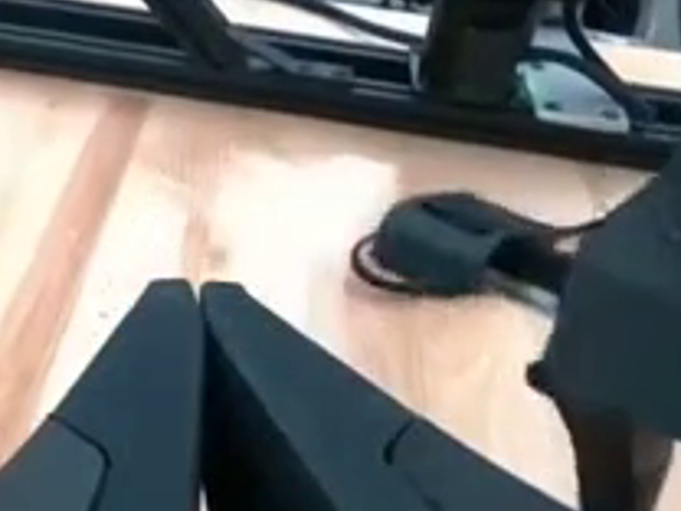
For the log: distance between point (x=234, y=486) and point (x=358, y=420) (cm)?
1.7 cm
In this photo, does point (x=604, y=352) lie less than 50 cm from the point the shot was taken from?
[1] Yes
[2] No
1
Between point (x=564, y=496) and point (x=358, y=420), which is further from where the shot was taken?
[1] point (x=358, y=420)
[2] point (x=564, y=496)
2
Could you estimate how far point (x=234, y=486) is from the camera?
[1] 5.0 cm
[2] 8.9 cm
2
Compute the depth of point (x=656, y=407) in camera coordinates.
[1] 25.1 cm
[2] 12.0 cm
1
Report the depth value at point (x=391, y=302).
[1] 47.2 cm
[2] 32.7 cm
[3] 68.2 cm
1
